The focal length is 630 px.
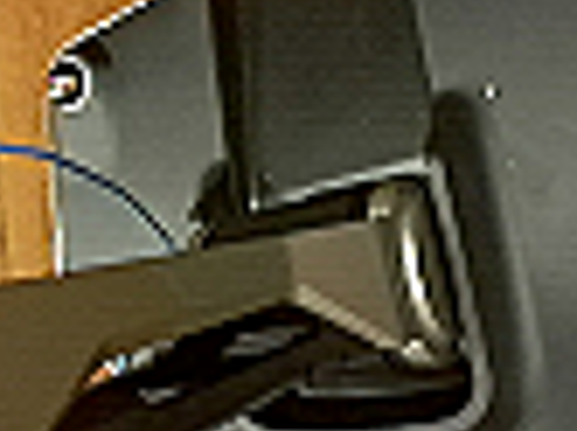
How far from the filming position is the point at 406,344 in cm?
35.7

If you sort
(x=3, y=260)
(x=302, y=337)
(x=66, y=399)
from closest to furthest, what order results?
(x=66, y=399)
(x=302, y=337)
(x=3, y=260)

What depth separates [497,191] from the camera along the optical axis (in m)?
0.404

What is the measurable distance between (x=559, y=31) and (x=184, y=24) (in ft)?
1.123

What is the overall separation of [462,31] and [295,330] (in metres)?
0.254

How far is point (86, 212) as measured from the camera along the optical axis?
2.091ft

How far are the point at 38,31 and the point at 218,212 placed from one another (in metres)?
0.755

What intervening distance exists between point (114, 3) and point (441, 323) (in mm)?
844

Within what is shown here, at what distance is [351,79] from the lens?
521 mm

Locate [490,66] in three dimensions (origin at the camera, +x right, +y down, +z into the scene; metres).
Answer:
(0.139, -0.103, 0.418)

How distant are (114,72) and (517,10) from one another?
0.399 metres

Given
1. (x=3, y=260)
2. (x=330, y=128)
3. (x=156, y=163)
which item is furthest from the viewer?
(x=3, y=260)

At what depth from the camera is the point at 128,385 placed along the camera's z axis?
25.2 centimetres

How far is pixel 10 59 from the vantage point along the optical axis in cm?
117.1

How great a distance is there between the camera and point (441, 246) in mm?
386

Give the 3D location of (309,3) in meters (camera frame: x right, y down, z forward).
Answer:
(0.019, -0.190, 0.557)

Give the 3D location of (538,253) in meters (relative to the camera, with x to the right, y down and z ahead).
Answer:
(0.160, 0.025, 0.389)

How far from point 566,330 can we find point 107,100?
0.475m

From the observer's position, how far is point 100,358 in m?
0.192

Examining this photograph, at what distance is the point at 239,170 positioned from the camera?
0.560 metres

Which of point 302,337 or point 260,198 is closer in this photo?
point 302,337

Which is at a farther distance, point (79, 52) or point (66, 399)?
point (79, 52)

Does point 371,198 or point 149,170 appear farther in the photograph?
point 149,170
